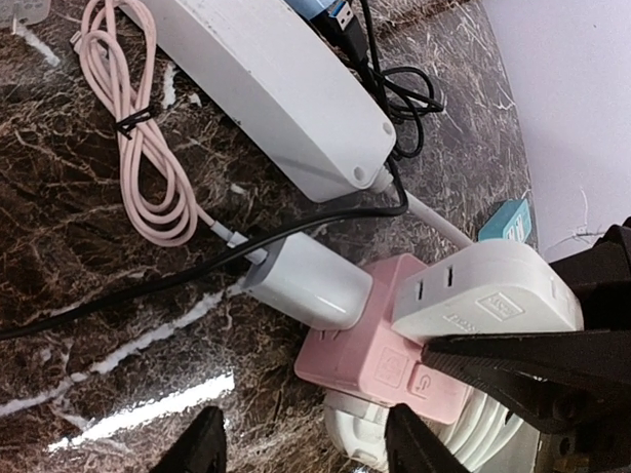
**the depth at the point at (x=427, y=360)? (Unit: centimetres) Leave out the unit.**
12.1

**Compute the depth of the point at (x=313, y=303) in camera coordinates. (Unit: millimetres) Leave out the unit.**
133

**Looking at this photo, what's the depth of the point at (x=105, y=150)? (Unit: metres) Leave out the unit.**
0.122

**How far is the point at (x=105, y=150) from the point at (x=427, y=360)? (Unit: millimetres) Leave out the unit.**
150

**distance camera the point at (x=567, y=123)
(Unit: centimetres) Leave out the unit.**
57.7

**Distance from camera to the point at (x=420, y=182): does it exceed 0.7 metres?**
no

